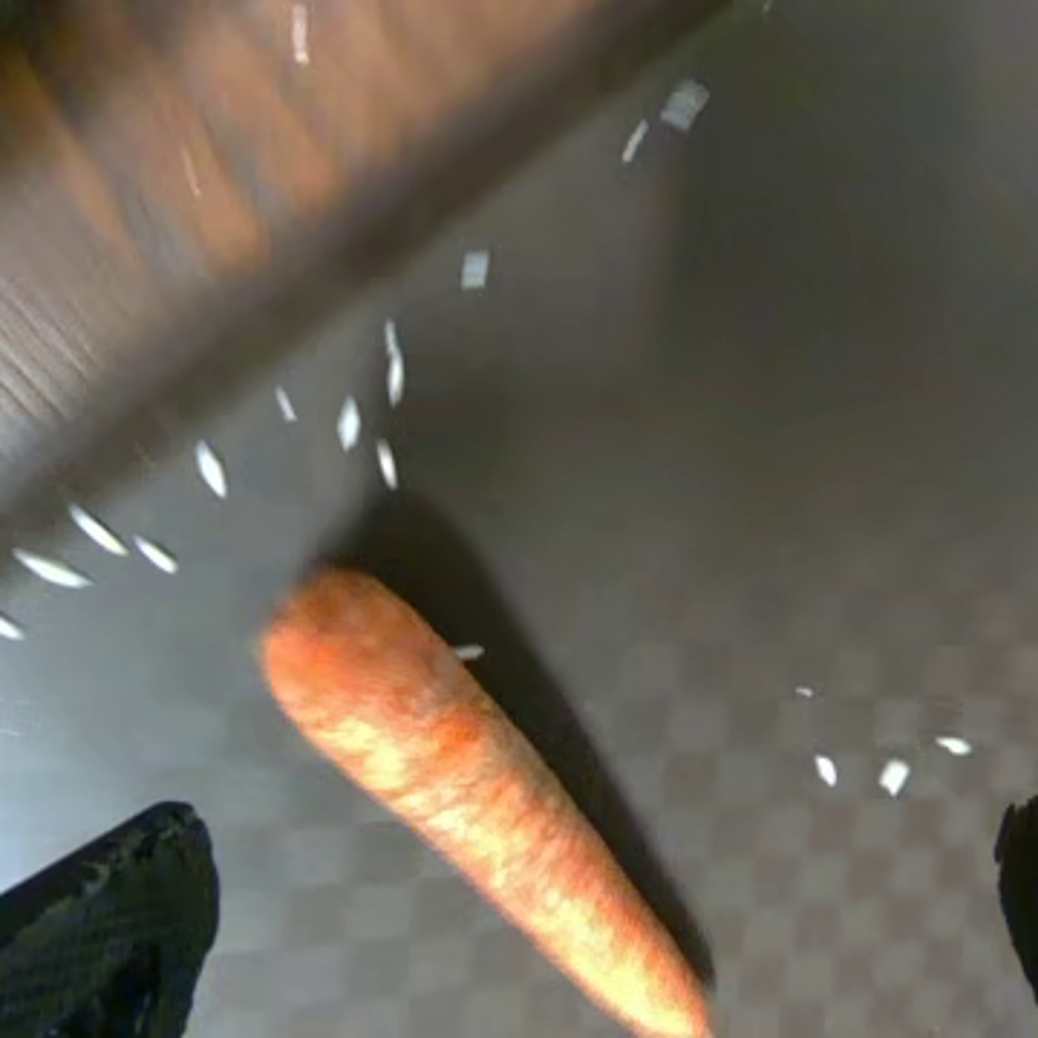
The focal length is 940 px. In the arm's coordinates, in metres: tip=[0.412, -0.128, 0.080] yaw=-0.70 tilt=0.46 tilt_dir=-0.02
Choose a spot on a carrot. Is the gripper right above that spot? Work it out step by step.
Carrot: pixel (384, 704)
Spot straight below the gripper: (450, 652)
Error right in the image ~ -0.012 m
Error up in the image ~ -0.006 m
Image right, in the arm's axes = (cos(yaw), sin(yaw)) = (cos(-0.70), sin(-0.70)) = (0.765, -0.644)
Image up, in the arm's axes = (-sin(yaw), cos(yaw)) = (0.644, 0.765)
Move = error right * image right + error up * image up = -0.012 * (0.765, -0.644) + (-0.006) * (0.644, 0.765) = (-0.013, 0.003) m
Goal = tip + move = (0.412, -0.128) + (-0.013, 0.003) = (0.399, -0.125) m
Distance to move = sqrt((-0.013)**2 + 0.003**2) = 0.013 m
Lined up (within 0.02 m)? 0.013 < 0.02, so yes
